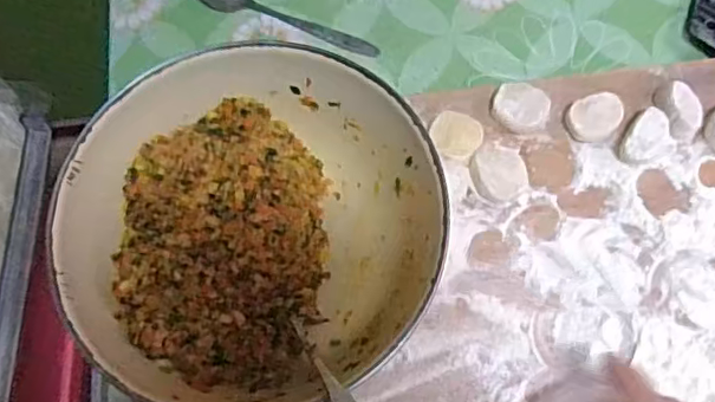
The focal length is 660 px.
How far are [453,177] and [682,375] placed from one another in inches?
7.06

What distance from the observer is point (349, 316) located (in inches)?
15.90

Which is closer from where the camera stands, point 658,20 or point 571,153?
point 571,153

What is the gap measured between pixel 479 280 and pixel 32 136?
1.066 feet

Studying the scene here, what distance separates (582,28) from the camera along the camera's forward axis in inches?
19.47

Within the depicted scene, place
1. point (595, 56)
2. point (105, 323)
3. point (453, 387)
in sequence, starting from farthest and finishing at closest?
point (595, 56) → point (453, 387) → point (105, 323)

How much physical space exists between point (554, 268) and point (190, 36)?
31.5 cm

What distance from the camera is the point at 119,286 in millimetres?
360

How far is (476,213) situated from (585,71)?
14.8 cm

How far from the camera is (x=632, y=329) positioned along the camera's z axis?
39.9cm

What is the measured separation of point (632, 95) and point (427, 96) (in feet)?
0.466

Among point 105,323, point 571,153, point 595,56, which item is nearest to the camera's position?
point 105,323

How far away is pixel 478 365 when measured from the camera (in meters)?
0.396

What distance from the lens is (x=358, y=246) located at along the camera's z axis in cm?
42.0

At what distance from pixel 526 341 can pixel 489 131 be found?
14.1 centimetres

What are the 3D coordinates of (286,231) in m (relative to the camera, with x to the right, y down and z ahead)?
(-0.041, 0.018, 0.387)

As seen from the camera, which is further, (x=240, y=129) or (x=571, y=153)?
(x=571, y=153)

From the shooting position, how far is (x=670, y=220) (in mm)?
419

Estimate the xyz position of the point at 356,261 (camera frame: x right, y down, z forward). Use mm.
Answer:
(-1, 38, 418)

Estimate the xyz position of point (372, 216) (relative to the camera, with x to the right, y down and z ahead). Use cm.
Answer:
(1.0, 1.0, 42.2)

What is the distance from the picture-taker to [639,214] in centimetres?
42.2

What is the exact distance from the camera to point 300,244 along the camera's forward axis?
39.9cm

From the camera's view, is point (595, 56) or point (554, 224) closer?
point (554, 224)
